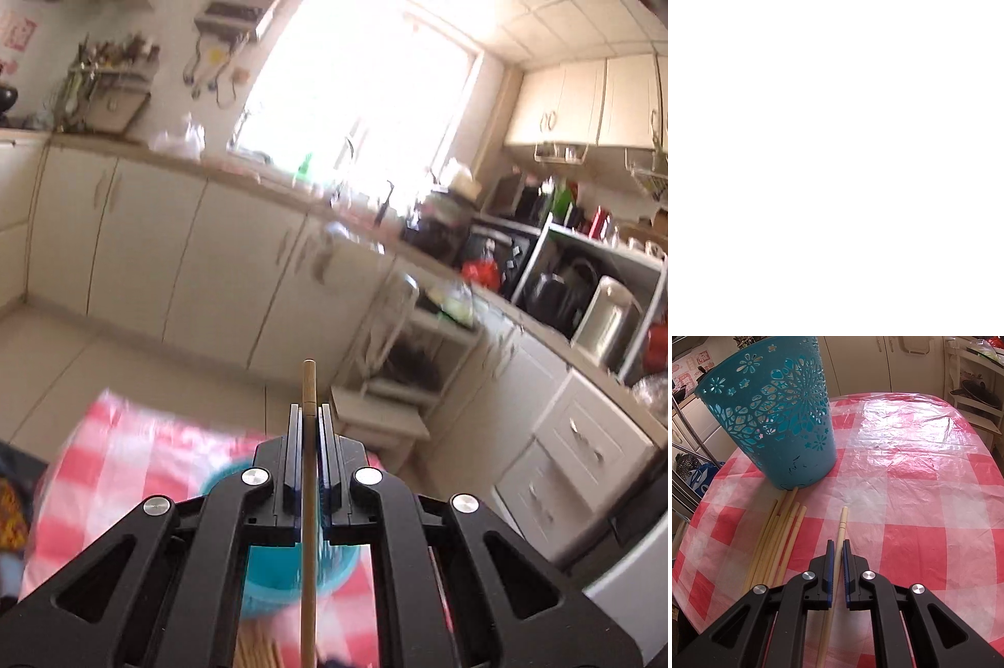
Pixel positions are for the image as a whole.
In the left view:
Which of the spot at pixel (347, 222) or the spot at pixel (262, 137) is the shorter distance from the camera?
The spot at pixel (347, 222)
Which of the spot at pixel (511, 169) or the spot at pixel (180, 395) is the shorter distance from the camera?
The spot at pixel (180, 395)
Which of the spot at pixel (334, 111) or the spot at pixel (313, 271) is the shorter distance from the camera?
The spot at pixel (313, 271)
What's the 3D distance the spot at pixel (511, 169) to the spot at pixel (347, 222)?
1304 millimetres
